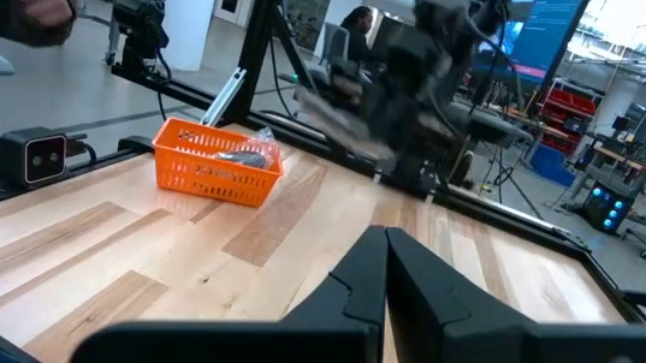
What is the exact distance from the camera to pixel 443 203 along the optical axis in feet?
2.475

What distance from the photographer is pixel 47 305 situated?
0.285 m

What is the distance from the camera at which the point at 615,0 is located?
3.928 metres

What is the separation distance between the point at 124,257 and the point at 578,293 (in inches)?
24.74

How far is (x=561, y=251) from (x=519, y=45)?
0.618 m

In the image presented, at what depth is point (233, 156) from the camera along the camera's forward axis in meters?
0.513

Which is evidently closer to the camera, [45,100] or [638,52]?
[45,100]

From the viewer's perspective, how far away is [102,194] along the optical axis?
1.410 feet

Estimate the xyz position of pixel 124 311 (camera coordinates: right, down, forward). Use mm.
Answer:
(-147, 97, 299)

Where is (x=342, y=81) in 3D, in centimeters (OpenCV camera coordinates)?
(2.5, -12.6, 48.9)

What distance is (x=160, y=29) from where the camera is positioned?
80.5 cm

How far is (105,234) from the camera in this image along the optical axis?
1.218 ft

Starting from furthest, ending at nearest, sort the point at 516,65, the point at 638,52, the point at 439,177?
the point at 638,52, the point at 516,65, the point at 439,177

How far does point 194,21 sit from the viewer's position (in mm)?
3504

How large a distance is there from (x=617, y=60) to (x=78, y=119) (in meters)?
5.113

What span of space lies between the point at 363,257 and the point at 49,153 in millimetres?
423

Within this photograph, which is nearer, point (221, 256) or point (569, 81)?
point (221, 256)

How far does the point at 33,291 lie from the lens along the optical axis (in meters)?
0.292

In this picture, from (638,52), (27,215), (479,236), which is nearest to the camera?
(27,215)

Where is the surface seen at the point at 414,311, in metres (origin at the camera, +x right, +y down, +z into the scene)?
(0.017, 0.025, 0.073)

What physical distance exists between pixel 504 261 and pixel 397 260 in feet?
1.970

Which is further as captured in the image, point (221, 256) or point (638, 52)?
point (638, 52)

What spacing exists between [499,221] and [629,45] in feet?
15.422
